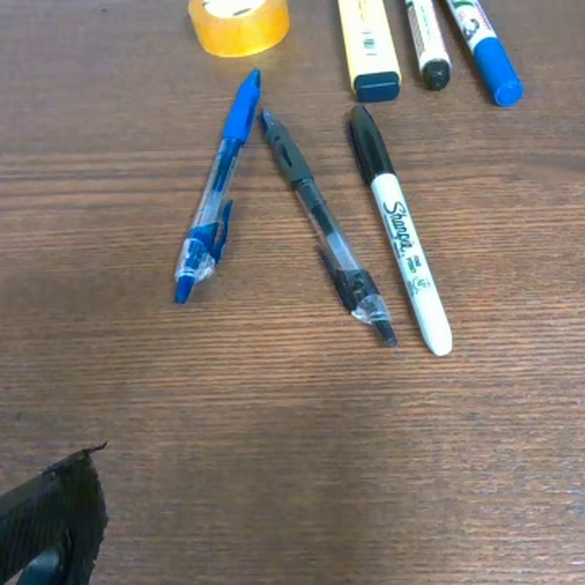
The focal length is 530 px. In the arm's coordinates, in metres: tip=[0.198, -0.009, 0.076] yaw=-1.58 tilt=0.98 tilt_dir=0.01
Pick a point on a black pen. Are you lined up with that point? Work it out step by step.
Black pen: pixel (324, 223)
Where the gripper would land if it went straight down: (371, 540)
Error right in the image ≈ -0.020 m
Error up in the image ≈ 0.126 m
Image right, in the arm's axes = (cos(yaw), sin(yaw)) = (cos(-1.58), sin(-1.58)) = (-0.009, -1.000)
Image up, in the arm's axes = (-sin(yaw), cos(yaw)) = (1.000, -0.009)
Move = error right × image right + error up × image up = -0.020 × (-0.009, -1.000) + 0.126 × (1.000, -0.009) = (0.126, 0.019) m
New position = tip + move = (0.198, -0.009) + (0.126, 0.019) = (0.324, 0.010) m
Distance to move = √(0.126² + 0.019²) = 0.127 m
Lined up (within 0.02 m)? 0.127 ≥ 0.02, so no
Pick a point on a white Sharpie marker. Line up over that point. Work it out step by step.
White Sharpie marker: pixel (400, 228)
Where the gripper would land if it went straight down: (371, 540)
Error right in the image ≈ 0.013 m
Error up in the image ≈ 0.117 m
Image right, in the arm's axes = (cos(yaw), sin(yaw)) = (cos(-1.58), sin(-1.58)) = (-0.009, -1.000)
Image up, in the arm's axes = (-sin(yaw), cos(yaw)) = (1.000, -0.009)
Move = error right × image right + error up × image up = 0.013 × (-0.009, -1.000) + 0.117 × (1.000, -0.009) = (0.117, -0.014) m
New position = tip + move = (0.198, -0.009) + (0.117, -0.014) = (0.315, -0.023) m
Distance to move = √(0.117² + (-0.014)²) = 0.118 m
Lined up before the move (within 0.02 m)? 0.118 ≥ 0.02, so no
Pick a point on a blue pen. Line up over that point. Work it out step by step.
Blue pen: pixel (218, 179)
Where the gripper would land if it went straight down: (371, 540)
Error right in the image ≈ -0.070 m
Error up in the image ≈ 0.151 m
Image right, in the arm's axes = (cos(yaw), sin(yaw)) = (cos(-1.58), sin(-1.58)) = (-0.009, -1.000)
Image up, in the arm's axes = (-sin(yaw), cos(yaw)) = (1.000, -0.009)
Move = error right × image right + error up × image up = -0.070 × (-0.009, -1.000) + 0.151 × (1.000, -0.009) = (0.152, 0.069) m
New position = tip + move = (0.198, -0.009) + (0.152, 0.069) = (0.350, 0.060) m
Distance to move = √(0.152² + 0.069²) = 0.167 m
Lined up before the move (within 0.02 m)? 0.167 ≥ 0.02, so no
